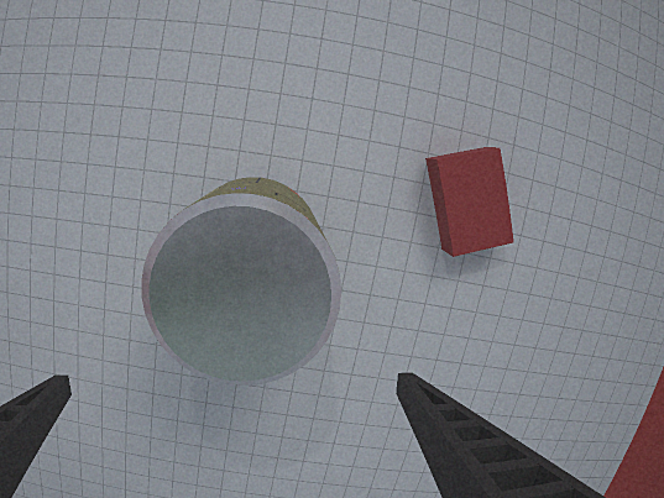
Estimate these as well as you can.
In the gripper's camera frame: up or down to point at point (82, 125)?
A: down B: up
B
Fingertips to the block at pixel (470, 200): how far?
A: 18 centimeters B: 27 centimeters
A
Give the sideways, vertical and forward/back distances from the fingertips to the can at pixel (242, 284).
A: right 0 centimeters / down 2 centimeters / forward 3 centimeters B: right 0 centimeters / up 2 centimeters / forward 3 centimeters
B
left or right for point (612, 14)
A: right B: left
A
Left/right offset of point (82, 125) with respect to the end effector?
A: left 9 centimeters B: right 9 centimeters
A
